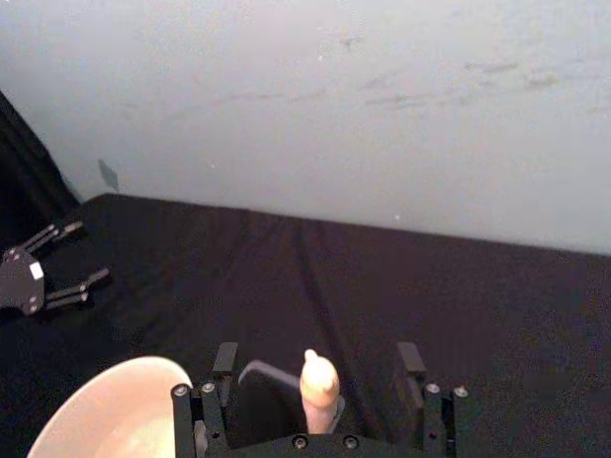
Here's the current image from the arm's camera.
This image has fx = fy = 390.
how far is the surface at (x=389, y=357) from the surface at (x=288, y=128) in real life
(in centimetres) 28.2 centimetres
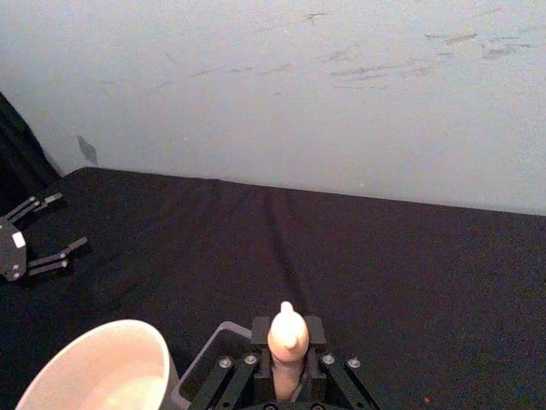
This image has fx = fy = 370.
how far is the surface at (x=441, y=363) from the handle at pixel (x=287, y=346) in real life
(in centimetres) 20.5 centimetres
